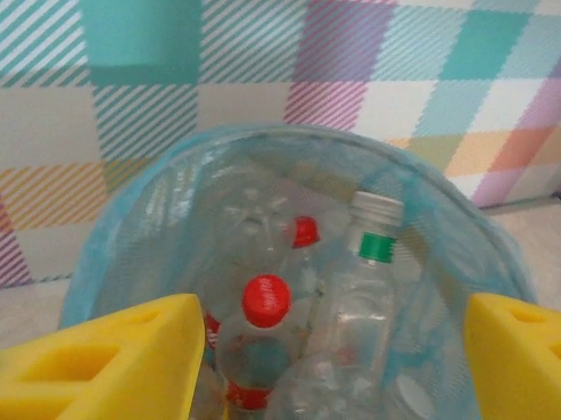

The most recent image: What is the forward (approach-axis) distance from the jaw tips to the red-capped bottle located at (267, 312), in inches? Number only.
5.1
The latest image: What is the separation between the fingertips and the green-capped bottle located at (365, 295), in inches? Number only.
9.3
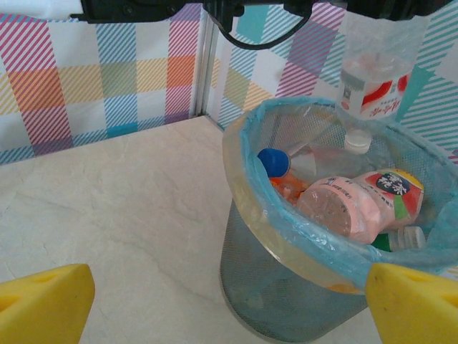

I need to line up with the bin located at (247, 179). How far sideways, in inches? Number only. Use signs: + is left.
-0.7
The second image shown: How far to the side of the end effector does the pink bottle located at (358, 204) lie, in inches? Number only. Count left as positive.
-4.2
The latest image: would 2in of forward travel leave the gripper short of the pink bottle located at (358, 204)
yes
